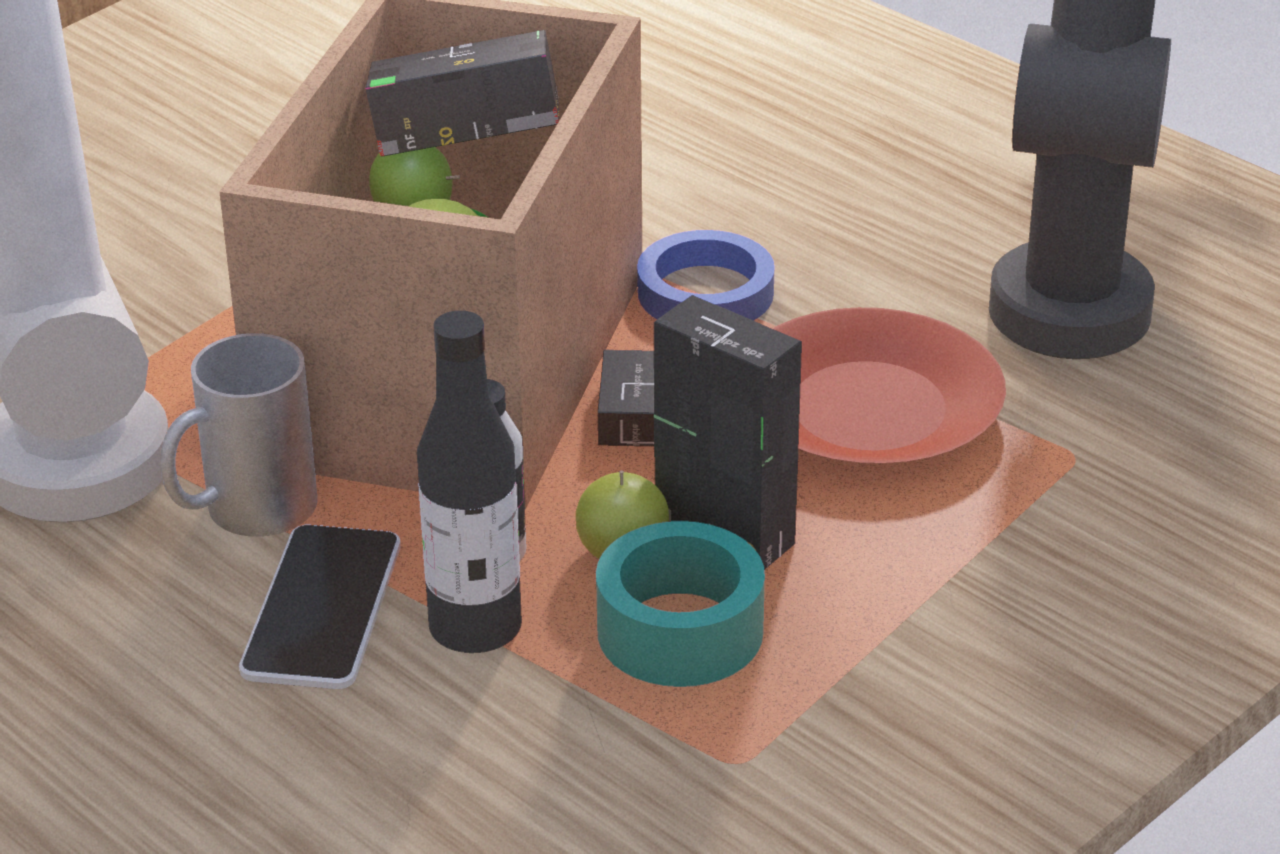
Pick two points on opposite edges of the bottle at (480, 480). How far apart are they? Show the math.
True size: about 5.9 cm
Endpoints: (419, 483), (515, 479)
Apparent size = sqrt((515 - 419)^2 + (483 - 479)^2) = 96 px
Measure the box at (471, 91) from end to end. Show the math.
True size: about 12.9 cm
Endpoints: (370, 110), (553, 76)
Apparent size = sqrt((553 - 370)^2 + (110 - 76)^2) = 186 px
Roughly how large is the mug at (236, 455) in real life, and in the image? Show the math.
True size: about 13.2 cm
Endpoints: (225, 338), (244, 535)
Apparent size = sqrt((244 - 225)^2 + (535 - 338)^2) = 198 px
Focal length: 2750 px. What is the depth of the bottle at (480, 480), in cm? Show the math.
Distance from the camera = focal length * true size / apparent size = 2750 * 5.9 / 96 = 169.0 cm
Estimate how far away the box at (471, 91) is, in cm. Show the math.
Distance from the camera = focal length * true size / apparent size = 2750 * 12.9 / 186 = 190.7 cm
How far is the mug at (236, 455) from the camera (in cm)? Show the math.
Distance from the camera = focal length * true size / apparent size = 2750 * 13.2 / 198 = 183.3 cm
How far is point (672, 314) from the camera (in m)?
1.757
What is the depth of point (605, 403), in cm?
191.1
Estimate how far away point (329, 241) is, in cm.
177.6
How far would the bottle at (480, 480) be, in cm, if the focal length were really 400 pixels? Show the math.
Distance from the camera = focal length * true size / apparent size = 400 * 5.9 / 96 = 24.6 cm
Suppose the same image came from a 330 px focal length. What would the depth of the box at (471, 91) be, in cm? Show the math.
Distance from the camera = focal length * true size / apparent size = 330 * 12.9 / 186 = 22.9 cm
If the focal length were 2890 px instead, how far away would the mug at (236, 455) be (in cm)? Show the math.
Distance from the camera = focal length * true size / apparent size = 2890 * 13.2 / 198 = 192.7 cm
